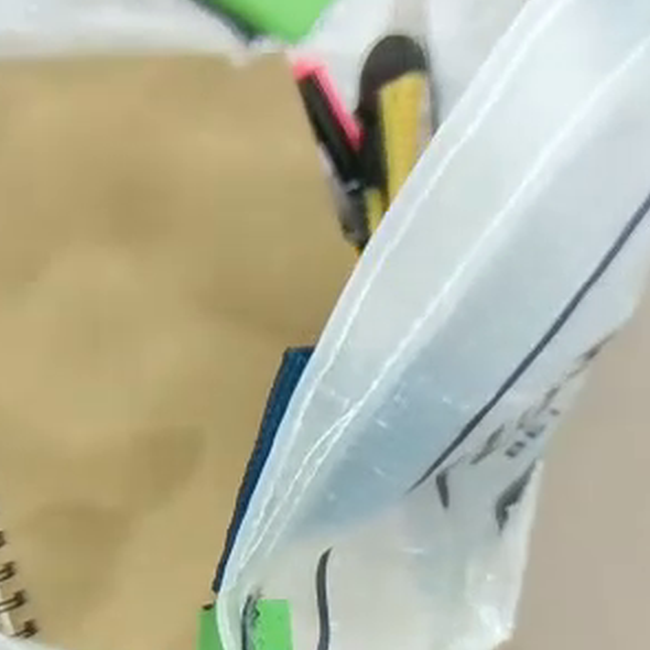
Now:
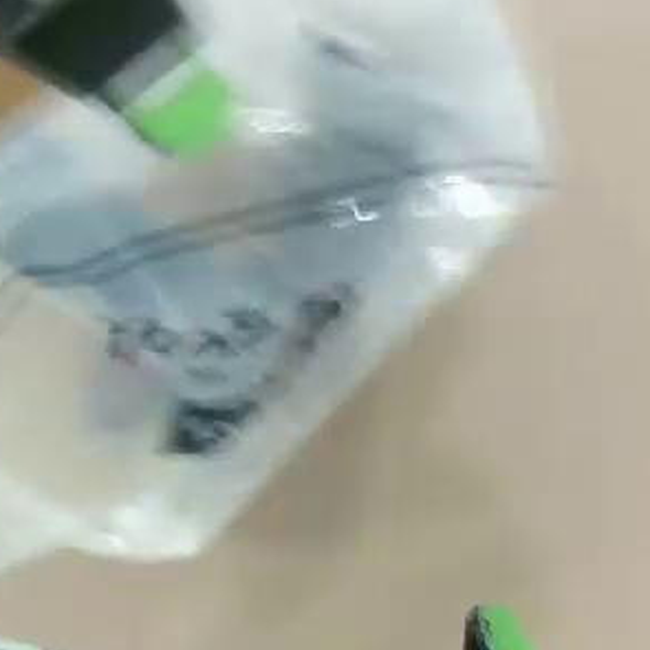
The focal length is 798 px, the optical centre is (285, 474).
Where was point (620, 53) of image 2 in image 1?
out of view
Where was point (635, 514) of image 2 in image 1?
out of view
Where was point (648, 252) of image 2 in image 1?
out of view
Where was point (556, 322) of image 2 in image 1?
[624, 430]
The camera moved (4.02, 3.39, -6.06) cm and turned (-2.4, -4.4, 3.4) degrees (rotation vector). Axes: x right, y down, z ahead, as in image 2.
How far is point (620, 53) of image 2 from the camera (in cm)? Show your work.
Match in image 1: out of view, so can't triangulate
Estimated depth ≈ 35.6 cm
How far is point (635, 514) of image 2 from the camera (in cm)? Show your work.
Match in image 1: out of view, so can't triangulate
Estimated depth ≈ 40.9 cm
